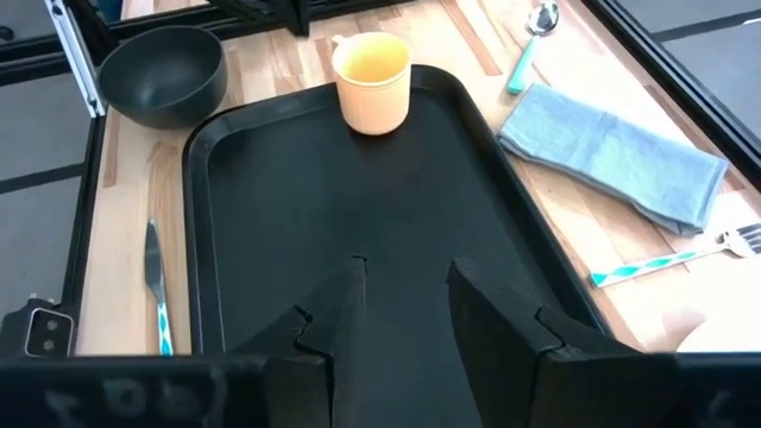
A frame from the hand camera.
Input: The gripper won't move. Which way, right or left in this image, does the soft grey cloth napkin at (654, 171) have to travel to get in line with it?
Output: left
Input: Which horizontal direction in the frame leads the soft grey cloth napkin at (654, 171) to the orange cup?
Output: left
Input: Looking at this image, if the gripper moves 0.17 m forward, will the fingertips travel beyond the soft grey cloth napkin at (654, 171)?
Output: nope
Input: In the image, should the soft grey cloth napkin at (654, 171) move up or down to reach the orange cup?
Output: up
